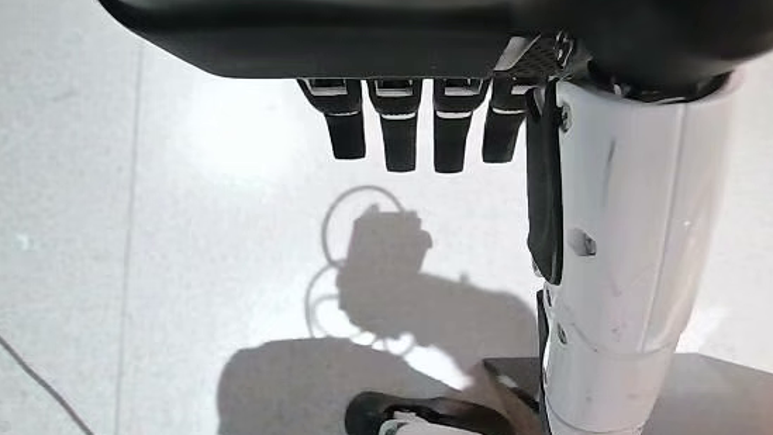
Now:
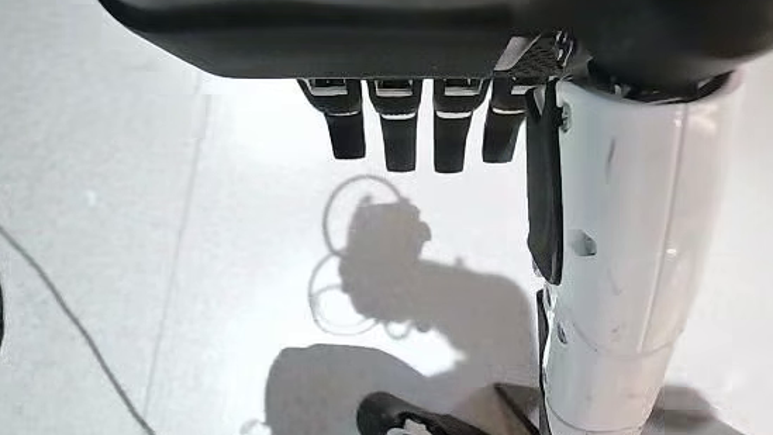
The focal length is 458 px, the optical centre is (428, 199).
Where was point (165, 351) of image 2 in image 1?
[128, 389]
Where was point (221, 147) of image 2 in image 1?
[158, 166]
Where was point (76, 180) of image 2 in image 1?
[5, 225]
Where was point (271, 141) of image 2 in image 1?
[210, 152]
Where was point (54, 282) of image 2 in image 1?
out of view
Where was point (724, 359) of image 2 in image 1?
[705, 298]
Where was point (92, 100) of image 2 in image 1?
[11, 139]
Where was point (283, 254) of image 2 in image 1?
[241, 266]
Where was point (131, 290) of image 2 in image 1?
[82, 331]
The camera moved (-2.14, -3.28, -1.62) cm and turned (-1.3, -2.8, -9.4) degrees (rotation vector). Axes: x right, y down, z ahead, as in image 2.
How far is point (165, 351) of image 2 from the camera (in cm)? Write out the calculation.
Same point in image 1: (128, 389)
Lens distortion: small
Corrected for the turn = (128, 389) rotated by (1.3, 2.8, 9.4) degrees = (136, 324)
Parallax in x = 136 - 165 = -29 px
Pixels from centre = 136 - 428 = -292 px
Depth = (focal length * move right - pixels from centre * move ahead) / parallax = (458 * (-2.14) - (-292) * (-1.62)) / (-29) = (-980.12 - 473.04) / (-29) = -1453.16 / (-29) = 50.1 cm
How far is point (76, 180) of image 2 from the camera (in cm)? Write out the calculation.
Same point in image 1: (5, 225)
Lens distortion: small
Corrected for the turn = (5, 225) rotated by (1.3, 2.8, 9.4) degrees = (47, 149)
Parallax in y = 149 - 180 = -31 px
Pixels from centre = 149 - 199 = -50 px
Depth = (focal length * move down - pixels from centre * move ahead) / parallax = (458 * (-3.28) - (-50) * (-1.62)) / (-31) = (-1502.24 - 81) / (-31) = -1583.24 / (-31) = 51.1 cm
